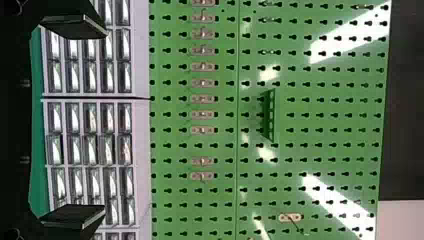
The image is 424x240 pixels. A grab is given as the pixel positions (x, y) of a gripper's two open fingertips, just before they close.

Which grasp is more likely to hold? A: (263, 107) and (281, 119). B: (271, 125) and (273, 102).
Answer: A

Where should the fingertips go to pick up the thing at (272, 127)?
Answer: [[263, 115], [281, 118]]

